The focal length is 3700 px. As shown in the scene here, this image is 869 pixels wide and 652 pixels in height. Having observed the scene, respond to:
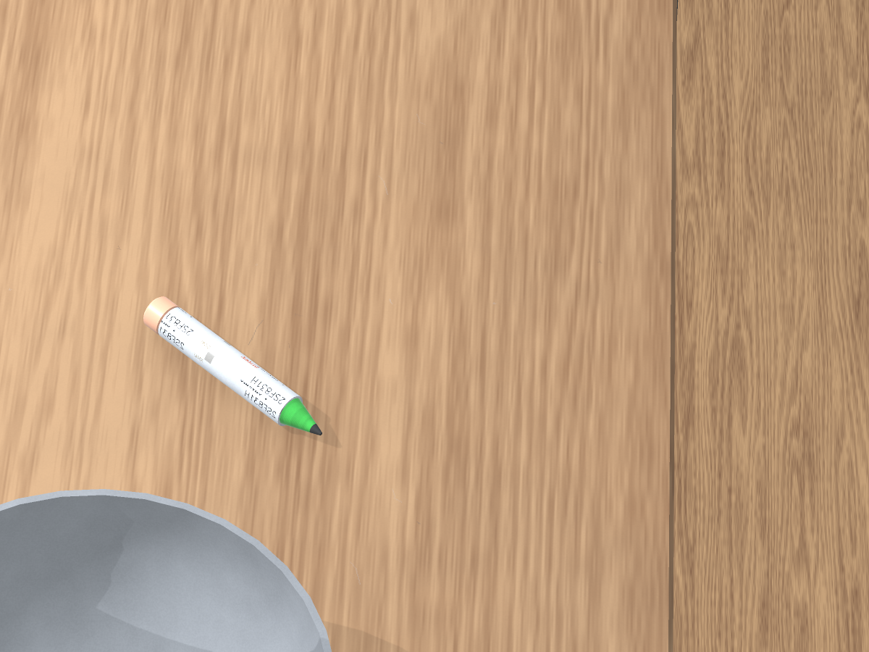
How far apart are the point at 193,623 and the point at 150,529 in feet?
0.137

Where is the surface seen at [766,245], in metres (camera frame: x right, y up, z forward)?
(0.234, 0.056, 2.609)

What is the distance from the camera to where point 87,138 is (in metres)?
1.680

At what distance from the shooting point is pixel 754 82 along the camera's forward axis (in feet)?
8.883

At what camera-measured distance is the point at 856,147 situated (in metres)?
2.667

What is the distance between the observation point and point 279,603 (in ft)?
4.783

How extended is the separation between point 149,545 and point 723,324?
3.705 ft

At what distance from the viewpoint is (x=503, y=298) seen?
5.309ft

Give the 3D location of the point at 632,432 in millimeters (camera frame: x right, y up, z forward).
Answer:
(84, -45, 1571)

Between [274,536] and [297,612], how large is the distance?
0.095m

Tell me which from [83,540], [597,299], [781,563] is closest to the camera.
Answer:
[83,540]

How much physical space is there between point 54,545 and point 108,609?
0.035m

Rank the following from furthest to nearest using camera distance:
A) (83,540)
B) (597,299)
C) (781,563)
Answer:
(781,563) → (597,299) → (83,540)

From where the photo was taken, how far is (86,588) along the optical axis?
149.2 cm

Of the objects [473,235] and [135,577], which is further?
[473,235]

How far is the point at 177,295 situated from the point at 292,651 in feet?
0.738

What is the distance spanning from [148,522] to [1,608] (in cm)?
7.0

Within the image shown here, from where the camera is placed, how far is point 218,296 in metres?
1.620

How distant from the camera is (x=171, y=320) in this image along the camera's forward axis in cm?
159.3

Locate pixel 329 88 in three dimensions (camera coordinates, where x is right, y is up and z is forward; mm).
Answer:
(-48, 109, 1698)

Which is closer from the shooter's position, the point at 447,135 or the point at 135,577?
the point at 135,577

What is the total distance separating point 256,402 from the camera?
157.1cm

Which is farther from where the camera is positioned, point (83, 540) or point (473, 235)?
point (473, 235)
